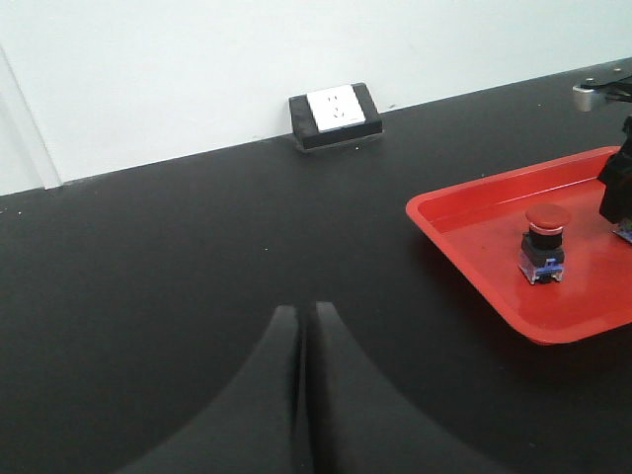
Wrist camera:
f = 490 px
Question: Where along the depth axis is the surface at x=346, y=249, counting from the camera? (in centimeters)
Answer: 58.8 centimeters

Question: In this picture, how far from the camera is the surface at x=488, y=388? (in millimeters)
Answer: 401 millimeters

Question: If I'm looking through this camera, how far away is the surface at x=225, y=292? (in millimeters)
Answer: 548 millimeters

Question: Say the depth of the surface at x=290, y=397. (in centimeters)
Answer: 7.8 centimeters

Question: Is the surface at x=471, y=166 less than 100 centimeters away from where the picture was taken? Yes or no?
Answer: yes

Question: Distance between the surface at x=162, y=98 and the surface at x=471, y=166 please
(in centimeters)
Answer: 52.1 centimeters

